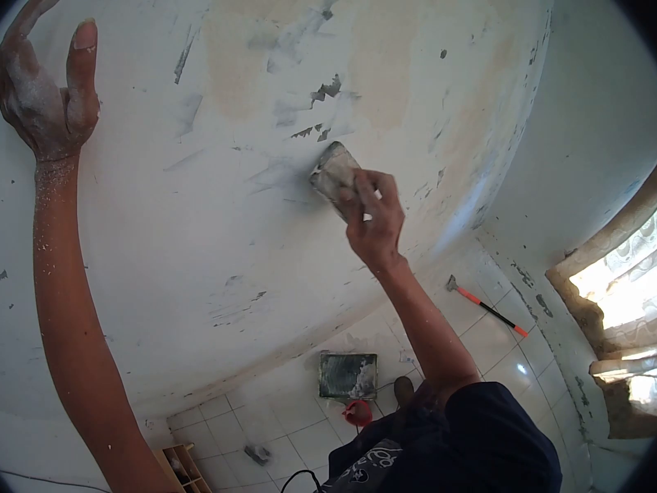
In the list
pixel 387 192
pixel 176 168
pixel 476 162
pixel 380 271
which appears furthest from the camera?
pixel 476 162

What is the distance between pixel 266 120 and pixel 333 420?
56.58 inches

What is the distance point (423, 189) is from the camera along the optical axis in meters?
0.577

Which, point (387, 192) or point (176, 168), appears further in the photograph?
point (387, 192)

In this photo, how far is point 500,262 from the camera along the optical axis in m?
1.327

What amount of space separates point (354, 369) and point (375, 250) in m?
1.212

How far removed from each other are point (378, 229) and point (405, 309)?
13.3 centimetres

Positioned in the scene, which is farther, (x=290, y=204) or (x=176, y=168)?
(x=290, y=204)

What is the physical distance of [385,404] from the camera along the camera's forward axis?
3.933 feet

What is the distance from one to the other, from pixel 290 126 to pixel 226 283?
30.1 centimetres

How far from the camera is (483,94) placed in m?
0.386

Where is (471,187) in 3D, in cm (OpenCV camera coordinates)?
(50.2, -20.3, 76.8)

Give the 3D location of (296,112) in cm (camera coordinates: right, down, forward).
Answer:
(-3.4, -15.0, 25.3)

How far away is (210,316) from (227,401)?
1352 mm

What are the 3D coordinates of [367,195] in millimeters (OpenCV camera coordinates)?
(50, -65, 315)

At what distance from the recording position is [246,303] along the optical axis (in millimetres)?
547

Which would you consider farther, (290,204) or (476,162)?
(476,162)

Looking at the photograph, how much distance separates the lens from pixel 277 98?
0.746 feet

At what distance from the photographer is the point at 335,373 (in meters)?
1.320

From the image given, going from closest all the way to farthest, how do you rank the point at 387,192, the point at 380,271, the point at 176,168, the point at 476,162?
the point at 176,168 → the point at 387,192 → the point at 380,271 → the point at 476,162

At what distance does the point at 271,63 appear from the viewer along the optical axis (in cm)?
19.1

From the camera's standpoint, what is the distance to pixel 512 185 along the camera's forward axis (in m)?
0.891

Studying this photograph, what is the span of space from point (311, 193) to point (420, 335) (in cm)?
27.1
